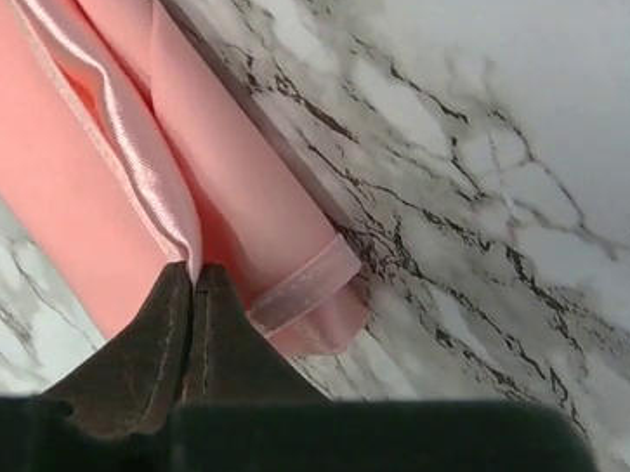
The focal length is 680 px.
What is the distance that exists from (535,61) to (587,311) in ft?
0.159

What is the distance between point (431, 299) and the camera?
0.151 m

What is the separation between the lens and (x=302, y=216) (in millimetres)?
146

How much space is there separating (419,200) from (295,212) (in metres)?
0.026

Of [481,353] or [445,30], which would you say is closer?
[445,30]

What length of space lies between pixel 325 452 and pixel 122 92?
4.84 inches

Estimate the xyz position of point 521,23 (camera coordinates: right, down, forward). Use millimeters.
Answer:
(33, -34, 111)

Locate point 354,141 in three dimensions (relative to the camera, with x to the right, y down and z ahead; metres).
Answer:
(0.008, -0.019, 0.139)

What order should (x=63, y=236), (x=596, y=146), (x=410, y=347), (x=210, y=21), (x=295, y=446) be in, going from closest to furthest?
1. (x=295, y=446)
2. (x=596, y=146)
3. (x=210, y=21)
4. (x=410, y=347)
5. (x=63, y=236)

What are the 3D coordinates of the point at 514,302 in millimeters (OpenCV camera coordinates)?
(39, 13, 141)

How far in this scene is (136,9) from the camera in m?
0.140

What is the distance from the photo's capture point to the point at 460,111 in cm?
12.5

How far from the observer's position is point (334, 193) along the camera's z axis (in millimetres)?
149

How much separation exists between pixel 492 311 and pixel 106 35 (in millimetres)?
100

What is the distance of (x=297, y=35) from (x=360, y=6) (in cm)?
1.5

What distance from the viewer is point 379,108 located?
13.2cm

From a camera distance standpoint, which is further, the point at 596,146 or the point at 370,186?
the point at 370,186

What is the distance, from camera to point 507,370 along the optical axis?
15.0 centimetres

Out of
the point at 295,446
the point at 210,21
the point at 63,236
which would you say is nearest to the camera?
the point at 295,446

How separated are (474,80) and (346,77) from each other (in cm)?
2.5

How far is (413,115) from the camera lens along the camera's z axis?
129 millimetres

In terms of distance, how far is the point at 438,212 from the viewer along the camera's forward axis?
13.8 centimetres

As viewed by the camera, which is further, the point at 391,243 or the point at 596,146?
the point at 391,243
